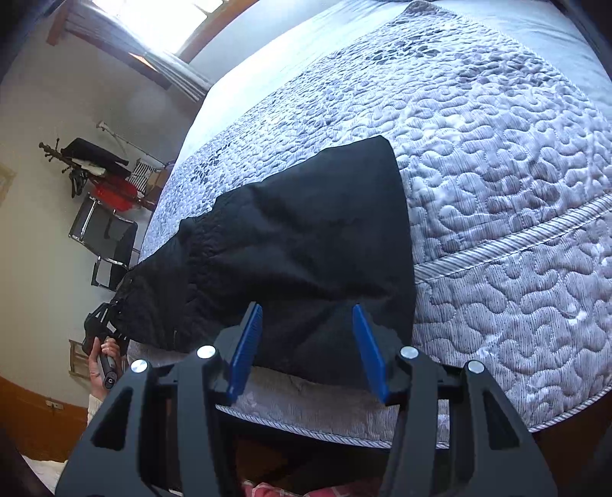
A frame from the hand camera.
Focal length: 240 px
Locate a quilted grey bedspread with one point.
<497, 152>
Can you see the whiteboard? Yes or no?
No
Point to a chair, then give the depth in meters.
<107, 244>, 1.504 m
The black pants at <298, 244> — depth (meters)?
Estimated at 0.202 m.
